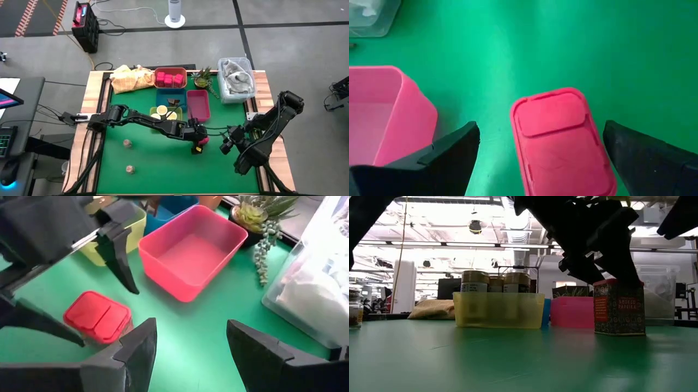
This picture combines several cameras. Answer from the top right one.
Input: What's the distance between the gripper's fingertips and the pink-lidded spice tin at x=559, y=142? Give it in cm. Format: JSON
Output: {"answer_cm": 1.3}
